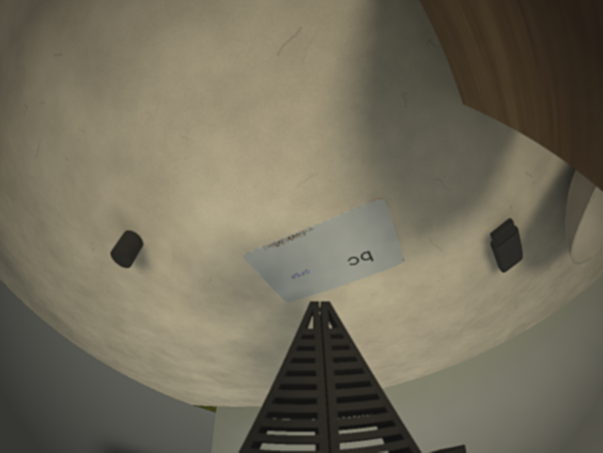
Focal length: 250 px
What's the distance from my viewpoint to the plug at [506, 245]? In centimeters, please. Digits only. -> 13.3
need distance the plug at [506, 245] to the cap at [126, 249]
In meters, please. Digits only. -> 0.245
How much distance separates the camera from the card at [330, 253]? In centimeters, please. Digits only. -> 14.3
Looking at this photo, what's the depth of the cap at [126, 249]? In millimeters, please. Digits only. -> 122
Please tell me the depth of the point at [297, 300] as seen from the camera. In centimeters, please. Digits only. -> 17.3
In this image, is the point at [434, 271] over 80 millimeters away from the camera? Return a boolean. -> true
